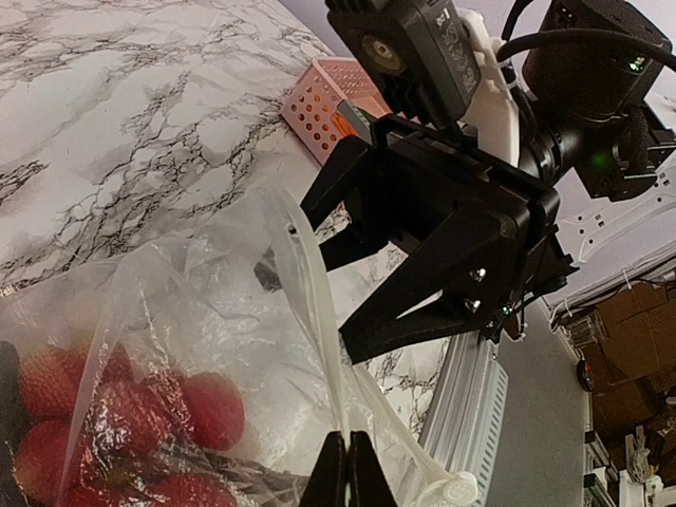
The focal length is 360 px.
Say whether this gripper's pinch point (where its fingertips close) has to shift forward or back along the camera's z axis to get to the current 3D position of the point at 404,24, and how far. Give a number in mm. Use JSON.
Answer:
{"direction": "back", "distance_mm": 17}

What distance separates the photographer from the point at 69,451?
124 mm

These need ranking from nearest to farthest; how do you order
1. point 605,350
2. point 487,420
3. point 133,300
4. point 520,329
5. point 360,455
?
point 360,455 < point 133,300 < point 487,420 < point 520,329 < point 605,350

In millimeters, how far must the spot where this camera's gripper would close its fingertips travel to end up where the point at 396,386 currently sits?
238

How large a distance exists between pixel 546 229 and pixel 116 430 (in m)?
0.226

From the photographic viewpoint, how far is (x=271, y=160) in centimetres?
34.9

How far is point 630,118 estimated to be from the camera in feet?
0.470

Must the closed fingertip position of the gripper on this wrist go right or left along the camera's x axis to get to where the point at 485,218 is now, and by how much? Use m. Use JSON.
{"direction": "right", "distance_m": 0.048}

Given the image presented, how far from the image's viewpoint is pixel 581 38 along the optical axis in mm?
102

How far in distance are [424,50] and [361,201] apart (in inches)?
3.66

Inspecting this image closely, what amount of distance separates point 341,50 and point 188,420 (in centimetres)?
66.3

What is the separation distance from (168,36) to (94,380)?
380 millimetres

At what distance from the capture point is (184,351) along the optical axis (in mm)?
207

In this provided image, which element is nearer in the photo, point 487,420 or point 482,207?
point 482,207

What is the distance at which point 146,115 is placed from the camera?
26.7cm

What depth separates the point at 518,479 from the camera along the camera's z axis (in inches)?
14.67

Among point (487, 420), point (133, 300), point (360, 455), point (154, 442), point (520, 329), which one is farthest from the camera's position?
point (520, 329)

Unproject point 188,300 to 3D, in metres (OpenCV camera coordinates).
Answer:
(-0.106, 0.027, 0.225)

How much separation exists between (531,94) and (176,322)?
0.821 ft

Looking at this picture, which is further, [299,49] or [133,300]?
[299,49]

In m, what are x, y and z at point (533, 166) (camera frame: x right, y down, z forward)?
(0.093, -0.046, 0.155)

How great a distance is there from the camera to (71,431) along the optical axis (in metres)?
0.131

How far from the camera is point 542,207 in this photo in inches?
4.62

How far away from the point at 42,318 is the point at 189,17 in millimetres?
421

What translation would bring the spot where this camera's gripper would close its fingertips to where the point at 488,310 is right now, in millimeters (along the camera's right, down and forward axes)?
(59, -33, 46)

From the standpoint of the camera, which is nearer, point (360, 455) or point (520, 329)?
point (360, 455)

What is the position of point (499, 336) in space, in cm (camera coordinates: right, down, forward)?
(22.6, 11.1, 48.1)
